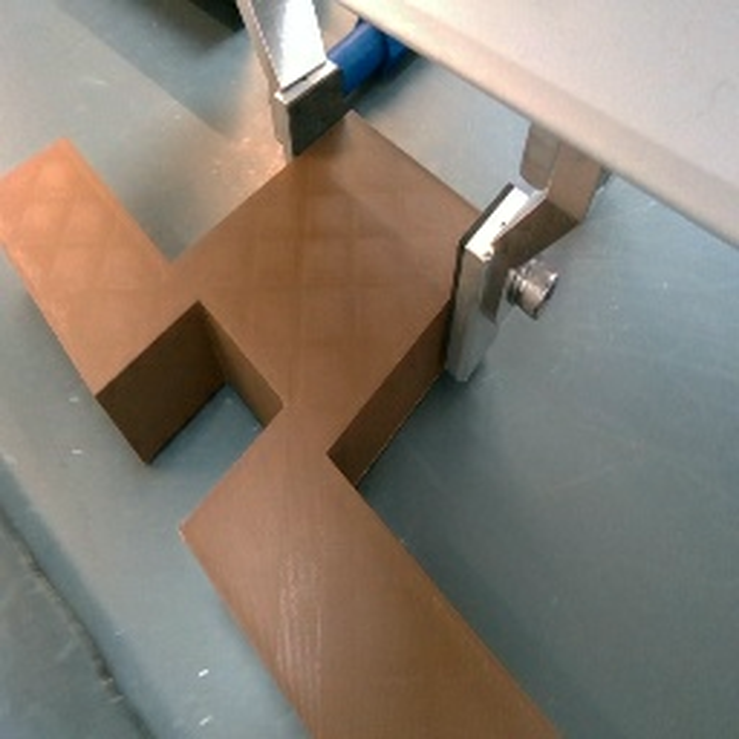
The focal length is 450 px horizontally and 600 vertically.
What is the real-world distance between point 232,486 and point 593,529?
0.320 feet

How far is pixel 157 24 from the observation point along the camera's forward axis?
0.716 ft

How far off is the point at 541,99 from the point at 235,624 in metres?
0.111

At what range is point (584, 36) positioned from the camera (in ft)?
0.200

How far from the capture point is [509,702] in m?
0.081

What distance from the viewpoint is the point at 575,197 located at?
95mm

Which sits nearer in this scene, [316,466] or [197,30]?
[316,466]

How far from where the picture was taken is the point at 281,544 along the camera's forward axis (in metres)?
0.095

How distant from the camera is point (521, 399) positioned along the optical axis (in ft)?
0.460

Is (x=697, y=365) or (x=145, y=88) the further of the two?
(x=145, y=88)

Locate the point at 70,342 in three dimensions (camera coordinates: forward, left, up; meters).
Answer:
(0.114, 0.074, 0.005)

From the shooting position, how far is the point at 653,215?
0.172 m

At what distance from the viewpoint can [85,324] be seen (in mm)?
117

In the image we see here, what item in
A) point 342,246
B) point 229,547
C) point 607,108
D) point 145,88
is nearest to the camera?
point 607,108

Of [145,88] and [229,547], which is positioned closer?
[229,547]

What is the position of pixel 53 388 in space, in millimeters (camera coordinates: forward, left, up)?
(141, 97, -5)

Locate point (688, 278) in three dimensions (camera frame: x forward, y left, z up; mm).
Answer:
(160, -117, 24)

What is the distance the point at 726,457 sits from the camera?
0.133 meters

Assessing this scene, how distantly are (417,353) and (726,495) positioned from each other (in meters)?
0.096

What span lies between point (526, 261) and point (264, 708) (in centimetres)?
10.5

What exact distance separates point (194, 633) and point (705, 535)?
0.140 m

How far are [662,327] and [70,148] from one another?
0.661ft

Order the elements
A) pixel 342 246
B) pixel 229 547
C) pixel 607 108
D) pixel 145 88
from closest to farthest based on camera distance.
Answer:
pixel 607 108
pixel 229 547
pixel 342 246
pixel 145 88
